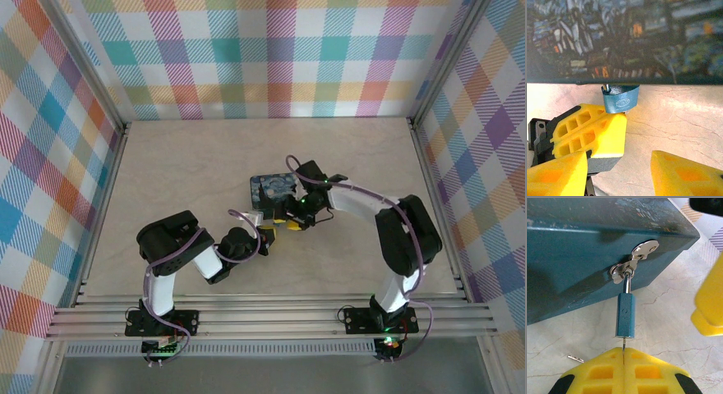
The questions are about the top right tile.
What's the left-right and up-down distance between where the gripper is pointing and the padlock at column 619, row 100, in millimeters? No need to be exact. Return JSON. Count right and down as positive. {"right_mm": 1, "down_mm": -23}
would 80 mm of forward travel leave the gripper short of the padlock at column 619, row 100
Return JSON. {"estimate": false}
